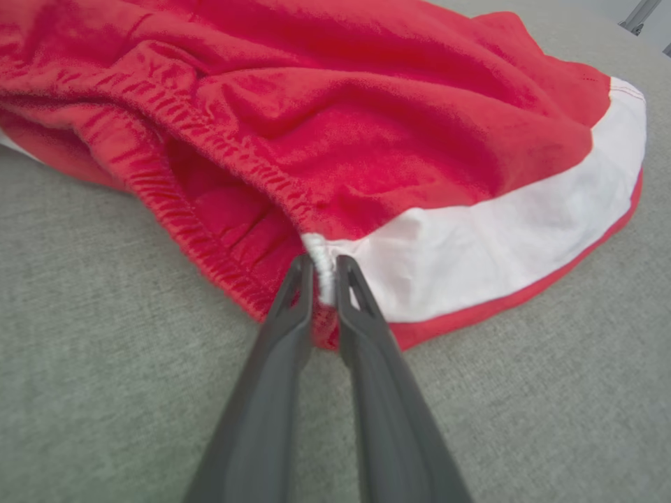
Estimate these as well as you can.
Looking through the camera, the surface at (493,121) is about 0.127 m away.
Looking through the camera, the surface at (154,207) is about 0.105 m away.
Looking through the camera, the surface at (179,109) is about 0.108 m away.
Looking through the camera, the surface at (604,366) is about 0.128 m away.
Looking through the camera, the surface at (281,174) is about 0.111 m away.
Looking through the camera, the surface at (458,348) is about 0.120 m away.
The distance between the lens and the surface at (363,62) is 0.146 m.
